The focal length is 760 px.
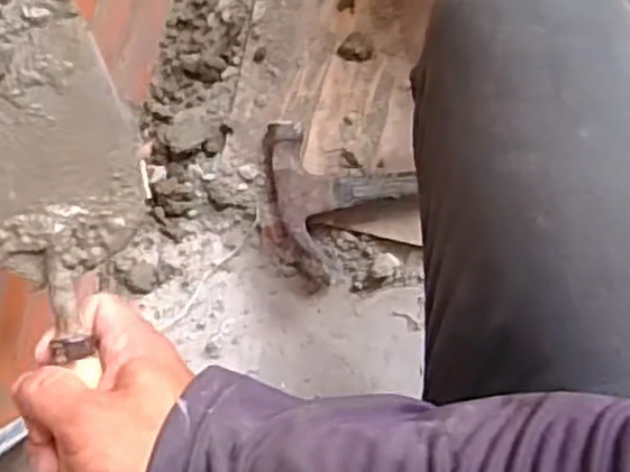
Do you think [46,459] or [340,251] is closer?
[46,459]

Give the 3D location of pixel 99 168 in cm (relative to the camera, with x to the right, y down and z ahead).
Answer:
(-10.5, -3.3, 40.0)

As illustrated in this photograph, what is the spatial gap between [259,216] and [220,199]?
3.7 cm

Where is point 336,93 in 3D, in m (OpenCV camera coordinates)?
(0.021, -0.120, 0.651)

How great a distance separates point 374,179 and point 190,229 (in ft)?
0.540

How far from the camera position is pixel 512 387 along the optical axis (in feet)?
1.208

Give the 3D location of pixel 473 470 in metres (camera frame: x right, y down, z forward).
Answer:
(0.066, 0.097, 0.303)

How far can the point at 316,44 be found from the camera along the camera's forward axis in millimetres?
651

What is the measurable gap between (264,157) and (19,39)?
0.292 m

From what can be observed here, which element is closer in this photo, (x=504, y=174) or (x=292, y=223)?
(x=504, y=174)

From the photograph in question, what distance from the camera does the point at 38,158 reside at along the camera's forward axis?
390 mm

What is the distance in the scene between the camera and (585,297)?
343 millimetres

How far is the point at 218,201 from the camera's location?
663 mm

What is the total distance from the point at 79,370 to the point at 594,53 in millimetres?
284

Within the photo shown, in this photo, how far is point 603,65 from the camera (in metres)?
0.354

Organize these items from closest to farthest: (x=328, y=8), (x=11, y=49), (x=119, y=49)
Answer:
(x=11, y=49)
(x=119, y=49)
(x=328, y=8)

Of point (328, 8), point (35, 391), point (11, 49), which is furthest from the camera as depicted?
point (328, 8)

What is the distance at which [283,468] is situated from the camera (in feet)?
1.039

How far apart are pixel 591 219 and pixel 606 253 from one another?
18 mm

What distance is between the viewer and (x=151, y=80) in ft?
2.173

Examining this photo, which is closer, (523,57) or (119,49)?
(523,57)

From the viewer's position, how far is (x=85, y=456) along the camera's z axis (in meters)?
0.321

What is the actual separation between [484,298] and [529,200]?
0.187 feet
